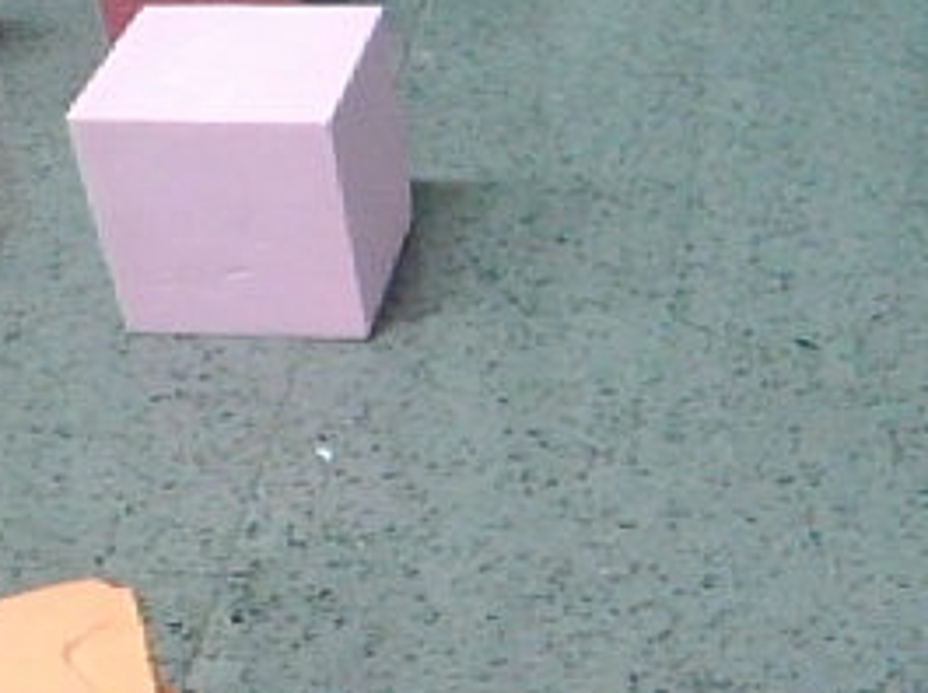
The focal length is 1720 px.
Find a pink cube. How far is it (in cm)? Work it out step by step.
Position in the image: (239, 134)
Opposite edges: (238, 8), (238, 334)
Apparent span = 334 - 8 = 326 px
Real span ≈ 8.1 cm
Distance = focal length · real span / apparent span = 1720 · 8.1 / 326 = 42.7 cm
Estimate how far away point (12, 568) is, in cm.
37.1
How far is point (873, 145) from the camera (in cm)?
48.7
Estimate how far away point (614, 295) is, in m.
0.437
